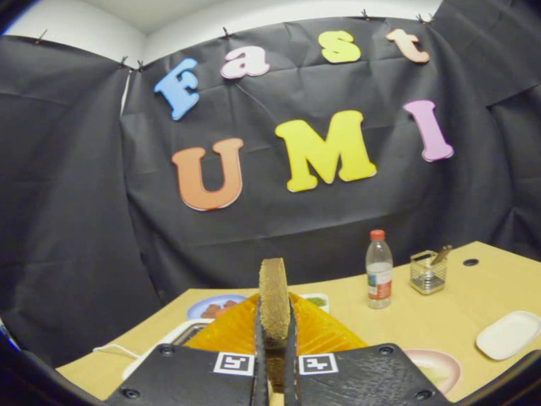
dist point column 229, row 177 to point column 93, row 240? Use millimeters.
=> 640 millimeters
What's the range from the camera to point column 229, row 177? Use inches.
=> 35.3 inches
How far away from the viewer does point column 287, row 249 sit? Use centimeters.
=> 85.9 centimeters
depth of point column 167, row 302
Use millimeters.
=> 906 millimeters
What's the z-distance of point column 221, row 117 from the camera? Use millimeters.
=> 914 millimeters
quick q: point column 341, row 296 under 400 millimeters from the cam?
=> no
